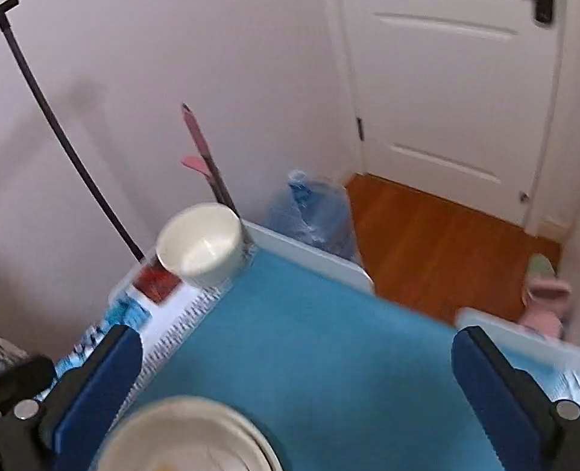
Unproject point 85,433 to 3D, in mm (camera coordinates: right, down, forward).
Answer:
(-47, 47, 67)

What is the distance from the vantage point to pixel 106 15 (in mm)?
622

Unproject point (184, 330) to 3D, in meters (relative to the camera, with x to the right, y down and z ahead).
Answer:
(-0.122, 0.111, 0.410)

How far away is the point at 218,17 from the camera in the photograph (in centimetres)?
82.8

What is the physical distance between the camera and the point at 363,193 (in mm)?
1513

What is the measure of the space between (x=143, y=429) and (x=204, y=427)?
2.63 inches

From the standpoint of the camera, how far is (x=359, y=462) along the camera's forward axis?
0.270 m

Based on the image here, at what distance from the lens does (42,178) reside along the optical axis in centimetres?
66.1

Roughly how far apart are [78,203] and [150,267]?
423 mm

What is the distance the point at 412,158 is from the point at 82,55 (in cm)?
118.9

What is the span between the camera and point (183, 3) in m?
0.740

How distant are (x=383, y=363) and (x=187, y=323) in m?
0.227

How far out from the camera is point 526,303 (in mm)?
637

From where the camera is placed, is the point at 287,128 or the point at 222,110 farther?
the point at 287,128

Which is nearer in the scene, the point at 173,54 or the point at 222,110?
the point at 173,54

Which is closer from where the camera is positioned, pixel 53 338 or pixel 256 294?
pixel 256 294

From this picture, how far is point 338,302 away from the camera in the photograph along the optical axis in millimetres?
388

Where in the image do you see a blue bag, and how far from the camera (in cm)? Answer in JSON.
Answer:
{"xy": [315, 206], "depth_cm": 99.8}
